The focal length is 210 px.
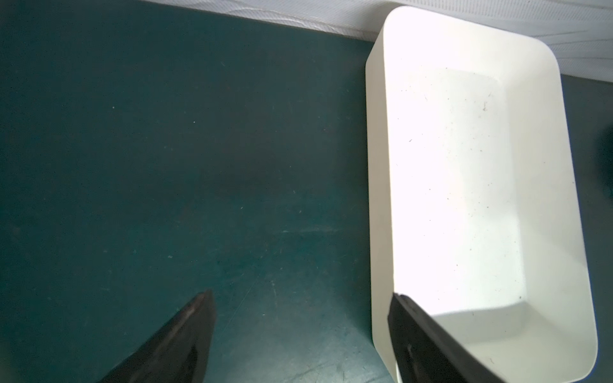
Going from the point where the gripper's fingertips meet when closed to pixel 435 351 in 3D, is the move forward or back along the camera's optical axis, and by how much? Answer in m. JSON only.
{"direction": "back", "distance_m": 0.031}

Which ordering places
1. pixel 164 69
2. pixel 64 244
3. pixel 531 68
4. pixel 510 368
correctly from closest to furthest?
1. pixel 64 244
2. pixel 164 69
3. pixel 510 368
4. pixel 531 68

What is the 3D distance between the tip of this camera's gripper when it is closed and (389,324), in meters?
0.04

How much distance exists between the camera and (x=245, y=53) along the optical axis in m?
0.18

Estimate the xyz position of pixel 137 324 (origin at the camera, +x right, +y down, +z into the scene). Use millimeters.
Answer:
(-109, 84, 139)

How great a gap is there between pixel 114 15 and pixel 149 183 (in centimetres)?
12.1

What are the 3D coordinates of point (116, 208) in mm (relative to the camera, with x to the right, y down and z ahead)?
(-127, 14, 144)

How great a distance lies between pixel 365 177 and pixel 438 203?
0.08 metres

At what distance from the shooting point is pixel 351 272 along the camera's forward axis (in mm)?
175

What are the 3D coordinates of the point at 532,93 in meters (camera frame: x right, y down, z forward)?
(0.233, -0.088, 0.218)

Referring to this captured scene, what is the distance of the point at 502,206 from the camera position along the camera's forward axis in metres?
0.22

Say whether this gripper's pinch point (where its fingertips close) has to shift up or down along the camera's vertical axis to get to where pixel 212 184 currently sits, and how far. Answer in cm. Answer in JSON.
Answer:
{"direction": "up", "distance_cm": 5.2}

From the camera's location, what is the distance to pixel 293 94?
18.2 centimetres

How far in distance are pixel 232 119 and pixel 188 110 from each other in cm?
3.2

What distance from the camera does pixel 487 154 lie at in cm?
22.2

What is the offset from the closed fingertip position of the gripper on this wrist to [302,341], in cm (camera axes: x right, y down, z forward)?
(-0.2, 5.8, 6.5)

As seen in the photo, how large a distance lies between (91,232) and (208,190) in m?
0.08

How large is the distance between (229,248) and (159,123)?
0.326 feet

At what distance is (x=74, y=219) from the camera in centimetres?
13.8

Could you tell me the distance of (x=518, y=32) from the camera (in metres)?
0.21

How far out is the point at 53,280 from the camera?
0.13 meters

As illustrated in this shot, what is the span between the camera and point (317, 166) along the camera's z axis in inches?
7.04

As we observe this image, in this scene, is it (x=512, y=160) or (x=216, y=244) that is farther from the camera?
(x=512, y=160)

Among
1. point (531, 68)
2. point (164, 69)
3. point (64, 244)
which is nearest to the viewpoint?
point (64, 244)

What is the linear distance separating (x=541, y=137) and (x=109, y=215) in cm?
37.7

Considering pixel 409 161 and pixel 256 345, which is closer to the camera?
pixel 256 345

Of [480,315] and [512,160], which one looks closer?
[480,315]
